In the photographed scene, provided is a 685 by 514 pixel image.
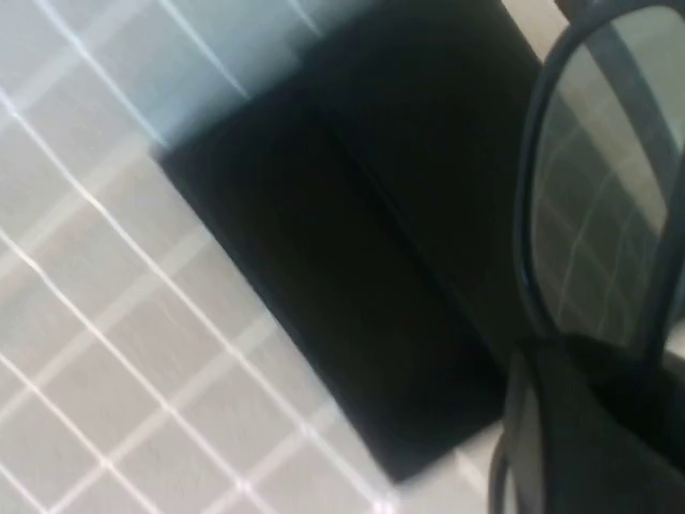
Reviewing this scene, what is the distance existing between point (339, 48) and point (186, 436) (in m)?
0.177

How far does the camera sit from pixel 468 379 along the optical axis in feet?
0.843

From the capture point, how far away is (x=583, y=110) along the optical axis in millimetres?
259

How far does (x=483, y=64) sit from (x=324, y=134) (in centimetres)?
6.6

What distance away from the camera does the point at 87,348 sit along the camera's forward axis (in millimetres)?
284

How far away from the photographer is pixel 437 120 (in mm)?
249

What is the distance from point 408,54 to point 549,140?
0.219 feet

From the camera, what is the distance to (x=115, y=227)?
27.8 cm

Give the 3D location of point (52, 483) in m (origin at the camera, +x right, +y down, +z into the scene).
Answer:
(-0.126, 0.098, 0.291)

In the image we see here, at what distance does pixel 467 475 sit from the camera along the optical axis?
0.276 metres

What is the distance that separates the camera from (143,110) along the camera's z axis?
27.1cm

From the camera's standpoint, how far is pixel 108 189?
10.88 inches

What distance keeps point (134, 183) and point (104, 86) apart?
42mm

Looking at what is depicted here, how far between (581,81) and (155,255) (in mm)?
189

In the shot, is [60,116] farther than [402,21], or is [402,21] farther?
[60,116]

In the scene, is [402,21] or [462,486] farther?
[462,486]

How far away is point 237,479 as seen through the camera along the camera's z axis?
284 mm

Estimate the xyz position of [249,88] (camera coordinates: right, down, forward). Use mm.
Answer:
(-34, -72, 265)

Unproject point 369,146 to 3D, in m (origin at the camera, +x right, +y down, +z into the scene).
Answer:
(0.014, -0.046, 0.253)

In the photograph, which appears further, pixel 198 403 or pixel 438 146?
pixel 198 403

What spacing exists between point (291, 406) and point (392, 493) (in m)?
0.057
